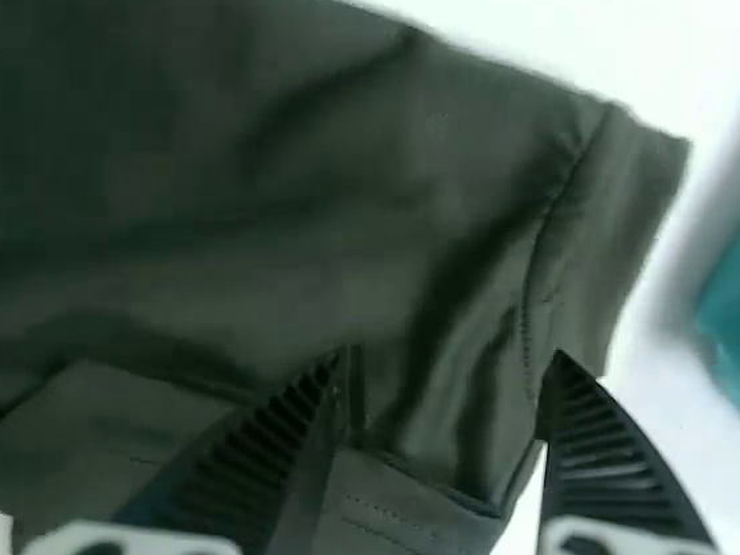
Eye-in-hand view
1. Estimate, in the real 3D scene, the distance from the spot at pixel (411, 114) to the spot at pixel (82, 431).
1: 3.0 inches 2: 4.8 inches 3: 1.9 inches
2: 4.8 inches
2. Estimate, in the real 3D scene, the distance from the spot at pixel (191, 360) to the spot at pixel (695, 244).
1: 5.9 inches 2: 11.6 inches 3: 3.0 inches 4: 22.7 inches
1: 5.9 inches
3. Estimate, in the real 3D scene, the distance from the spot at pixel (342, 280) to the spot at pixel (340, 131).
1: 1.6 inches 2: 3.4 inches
1: 1.6 inches
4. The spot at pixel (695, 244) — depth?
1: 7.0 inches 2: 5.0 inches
1: 7.0 inches
